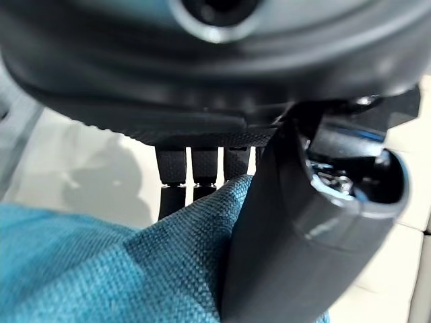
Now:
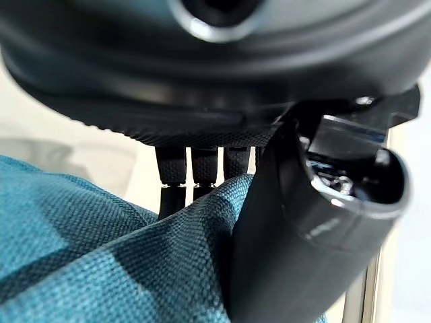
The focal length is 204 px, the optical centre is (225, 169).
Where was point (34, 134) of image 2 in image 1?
[142, 167]
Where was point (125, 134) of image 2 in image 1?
on the gripper
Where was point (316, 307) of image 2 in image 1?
on the gripper
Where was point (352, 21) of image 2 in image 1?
on the gripper
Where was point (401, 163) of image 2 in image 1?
on the gripper
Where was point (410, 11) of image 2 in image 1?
on the gripper
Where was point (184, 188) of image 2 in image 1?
on the gripper
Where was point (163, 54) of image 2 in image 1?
on the gripper
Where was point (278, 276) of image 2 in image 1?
on the gripper
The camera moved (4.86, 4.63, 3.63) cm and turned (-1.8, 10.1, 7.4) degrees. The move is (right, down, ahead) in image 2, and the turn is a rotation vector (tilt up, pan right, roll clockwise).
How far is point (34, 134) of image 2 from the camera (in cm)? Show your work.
Same point in image 1: (142, 167)
Lens distortion: small
Corrected for the turn = (142, 167) rotated by (1.8, -10.1, -7.4) degrees = (97, 174)
Disparity in x = 97 - 34 = 63 px
Pixels from centre = 97 - 225 = -128 px
Depth = (focal length * move right - pixels from centre * move ahead) / disparity = (204 * 4.86 - (-128) * 3.63) / 63 = (991.44 - (-464.64)) / 63 = 1456.08 / 63 = 23.1 cm
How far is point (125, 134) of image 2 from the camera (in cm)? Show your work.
Same point in image 1: it moves with the camera, so can't triangulate
Depth by eye ≈ 7.9 cm
